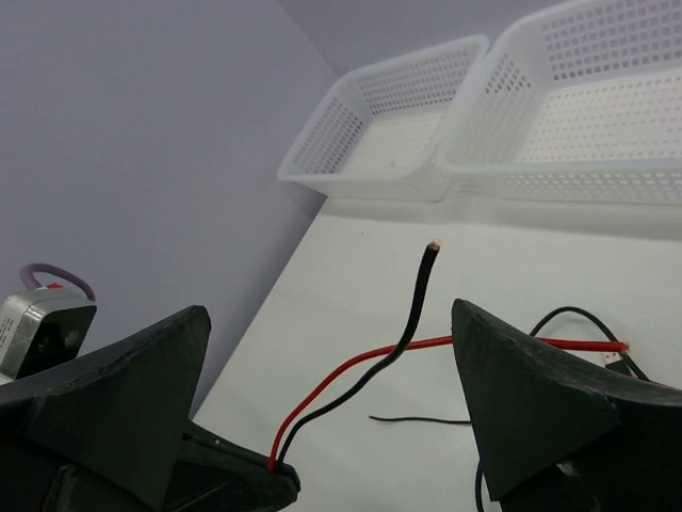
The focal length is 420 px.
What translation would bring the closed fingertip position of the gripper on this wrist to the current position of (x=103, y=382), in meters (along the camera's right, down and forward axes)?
(-0.043, 0.006, -0.066)

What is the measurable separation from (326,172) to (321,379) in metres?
0.409

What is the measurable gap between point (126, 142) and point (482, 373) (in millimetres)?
667

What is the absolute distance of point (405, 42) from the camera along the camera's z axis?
2.282 ft

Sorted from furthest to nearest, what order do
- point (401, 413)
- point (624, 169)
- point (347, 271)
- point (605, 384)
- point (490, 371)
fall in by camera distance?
point (347, 271)
point (401, 413)
point (624, 169)
point (490, 371)
point (605, 384)

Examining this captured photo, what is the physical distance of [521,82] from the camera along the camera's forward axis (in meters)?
0.572

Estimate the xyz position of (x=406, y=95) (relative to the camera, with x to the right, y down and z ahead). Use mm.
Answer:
(115, -296, 761)

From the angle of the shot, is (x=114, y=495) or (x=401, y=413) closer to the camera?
(x=114, y=495)

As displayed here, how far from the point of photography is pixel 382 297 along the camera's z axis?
0.587 meters

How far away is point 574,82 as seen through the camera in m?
0.563

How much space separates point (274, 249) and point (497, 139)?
0.442 metres

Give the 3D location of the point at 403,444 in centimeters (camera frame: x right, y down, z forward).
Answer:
(6.4, 19.8, 44.9)

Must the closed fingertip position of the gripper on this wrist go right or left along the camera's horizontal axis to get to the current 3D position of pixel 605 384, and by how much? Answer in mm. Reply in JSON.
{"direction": "right", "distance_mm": 53}

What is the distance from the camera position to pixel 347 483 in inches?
18.32

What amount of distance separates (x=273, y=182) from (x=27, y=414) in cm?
74.9

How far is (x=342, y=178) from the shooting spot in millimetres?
621

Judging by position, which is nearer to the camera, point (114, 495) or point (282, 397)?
point (114, 495)

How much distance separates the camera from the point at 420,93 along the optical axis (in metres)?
0.738

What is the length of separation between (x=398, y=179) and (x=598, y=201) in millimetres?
231

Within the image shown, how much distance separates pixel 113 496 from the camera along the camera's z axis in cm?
8.7

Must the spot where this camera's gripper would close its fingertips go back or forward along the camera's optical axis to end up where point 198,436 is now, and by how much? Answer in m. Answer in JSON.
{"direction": "forward", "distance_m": 0.079}

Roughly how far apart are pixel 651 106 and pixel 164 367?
1.900ft

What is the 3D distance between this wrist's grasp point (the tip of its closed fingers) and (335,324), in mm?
474

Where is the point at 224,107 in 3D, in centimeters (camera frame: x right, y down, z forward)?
(-20.3, -25.9, 71.6)

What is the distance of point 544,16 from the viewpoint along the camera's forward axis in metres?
0.526

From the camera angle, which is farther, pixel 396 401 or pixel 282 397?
pixel 282 397

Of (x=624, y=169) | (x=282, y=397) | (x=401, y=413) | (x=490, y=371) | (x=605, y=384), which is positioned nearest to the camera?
(x=605, y=384)
